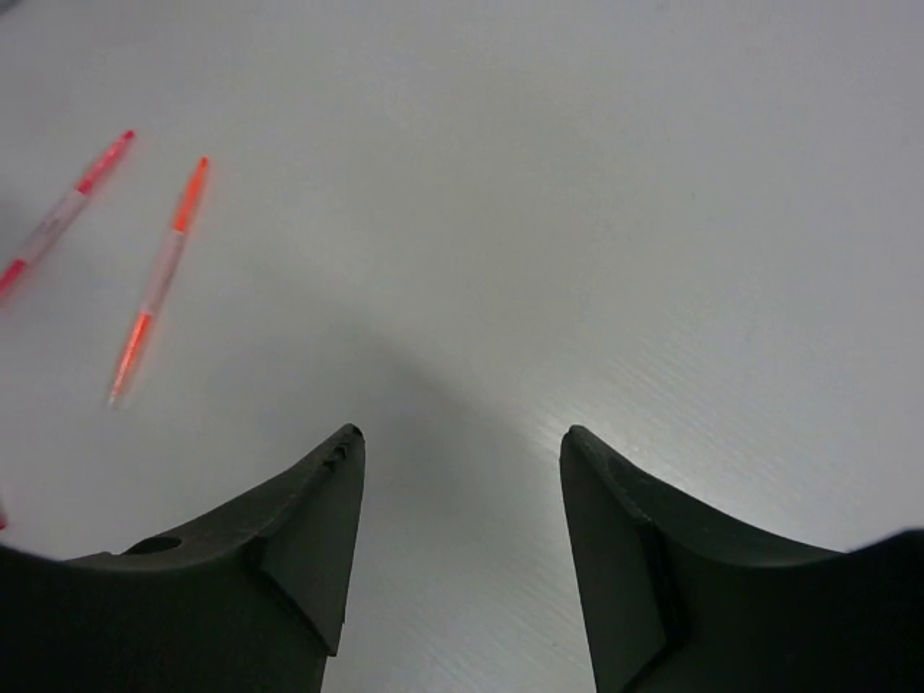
1. Which direction, right or left, do you sweep the pink pen at (55, 223) to get it closer to the gripper, as the camera sees it?
right
2. If this photo were cut into a left photo and a right photo, which one, right or left, would the pink pen at (55, 223) mostly be missing from?
right
3. Assuming x increases rightward, does the orange pen at (168, 259) have a larger x-coordinate than the image's centre pixel?
no
